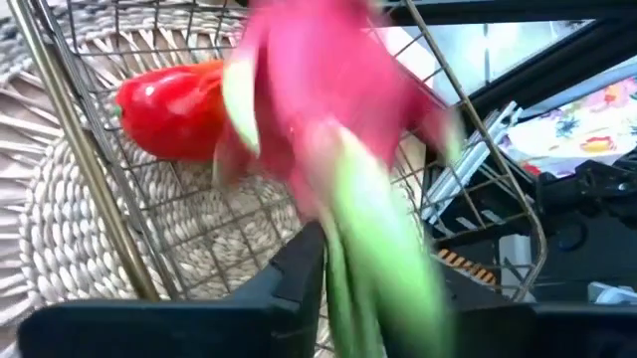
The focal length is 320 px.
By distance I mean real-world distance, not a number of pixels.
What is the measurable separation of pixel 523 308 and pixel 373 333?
0.052 m

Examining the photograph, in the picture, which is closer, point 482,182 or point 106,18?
point 106,18

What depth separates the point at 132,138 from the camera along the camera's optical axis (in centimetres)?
19.1

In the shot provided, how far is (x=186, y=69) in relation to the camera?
195 millimetres

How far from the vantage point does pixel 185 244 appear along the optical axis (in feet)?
0.685

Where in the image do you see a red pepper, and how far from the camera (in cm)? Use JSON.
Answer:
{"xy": [175, 104], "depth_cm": 18.4}

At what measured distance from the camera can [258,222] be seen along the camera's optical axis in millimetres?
242

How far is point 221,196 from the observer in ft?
0.764

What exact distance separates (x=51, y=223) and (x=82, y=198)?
1.9 centimetres

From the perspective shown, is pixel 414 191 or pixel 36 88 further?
pixel 414 191

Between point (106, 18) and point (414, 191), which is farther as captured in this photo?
point (414, 191)

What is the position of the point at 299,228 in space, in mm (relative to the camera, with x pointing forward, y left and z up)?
(257, 17, -37)

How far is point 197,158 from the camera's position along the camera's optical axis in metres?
0.212

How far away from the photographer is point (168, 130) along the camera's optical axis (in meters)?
0.187

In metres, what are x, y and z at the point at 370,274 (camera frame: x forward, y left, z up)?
(0.078, -0.012, -0.023)

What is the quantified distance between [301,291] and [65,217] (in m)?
0.184

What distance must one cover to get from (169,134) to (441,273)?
0.172 m

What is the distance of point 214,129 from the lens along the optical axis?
0.196 m
